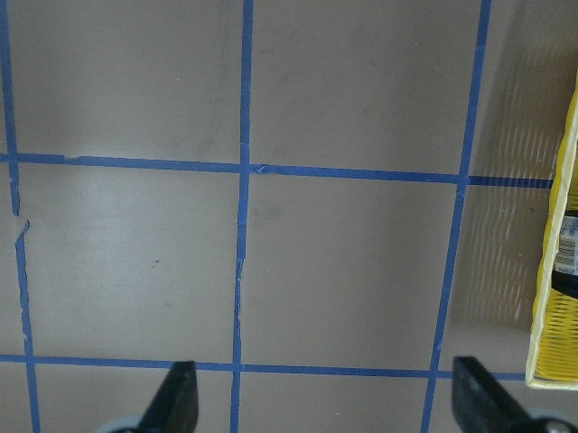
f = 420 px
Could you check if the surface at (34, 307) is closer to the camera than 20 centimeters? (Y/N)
N.

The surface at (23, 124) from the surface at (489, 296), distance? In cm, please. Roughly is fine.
55 centimeters.

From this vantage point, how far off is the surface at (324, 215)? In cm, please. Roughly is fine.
47 centimeters.

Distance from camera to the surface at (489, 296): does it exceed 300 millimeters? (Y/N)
Y.

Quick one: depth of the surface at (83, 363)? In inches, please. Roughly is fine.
20 inches.

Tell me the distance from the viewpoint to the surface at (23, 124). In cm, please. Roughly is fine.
44 centimeters.

